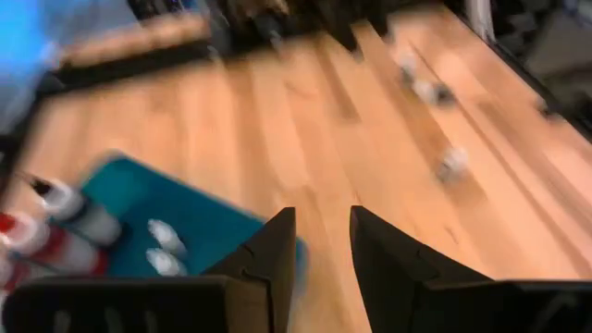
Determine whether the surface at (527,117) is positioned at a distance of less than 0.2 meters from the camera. no
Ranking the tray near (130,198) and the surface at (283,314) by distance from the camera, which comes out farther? the tray near (130,198)
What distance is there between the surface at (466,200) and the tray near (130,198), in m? around 0.387 meters
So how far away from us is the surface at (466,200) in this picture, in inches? around 12.6 inches
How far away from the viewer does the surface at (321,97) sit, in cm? around 43.9 centimeters
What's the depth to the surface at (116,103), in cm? around 48.9 centimeters
